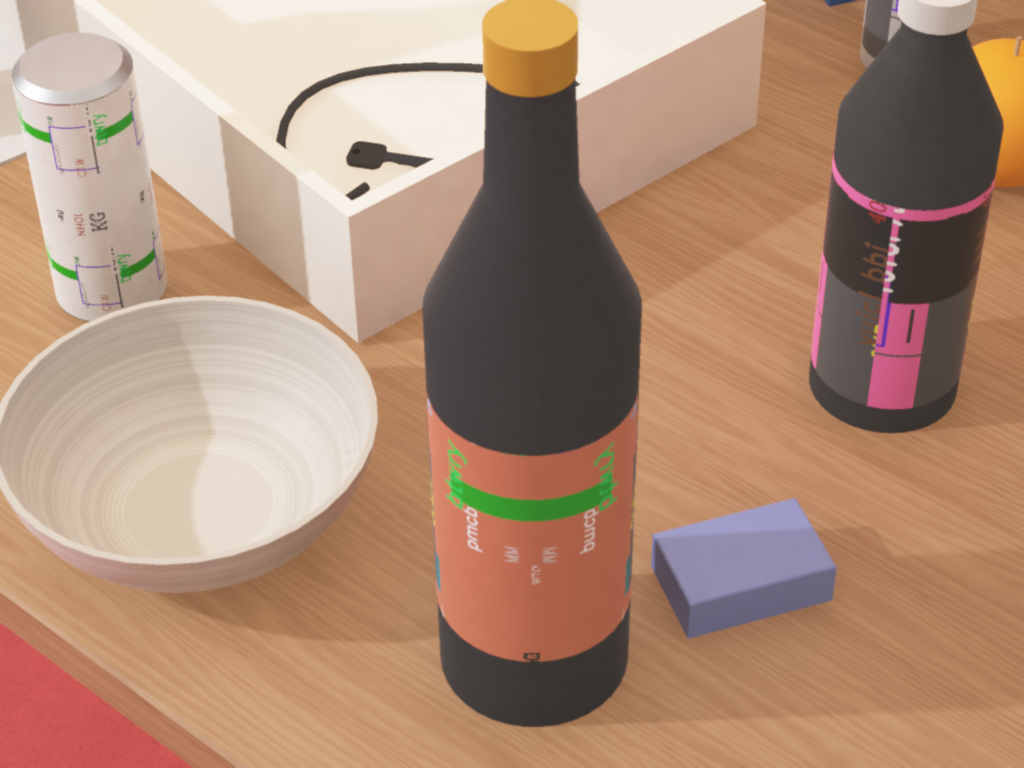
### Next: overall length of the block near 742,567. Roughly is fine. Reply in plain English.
Roughly 7 centimetres at its longest.

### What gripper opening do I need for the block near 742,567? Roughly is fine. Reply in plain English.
Around 5 centimetres across.

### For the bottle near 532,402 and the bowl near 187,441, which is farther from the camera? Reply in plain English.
The bowl, I'd say.

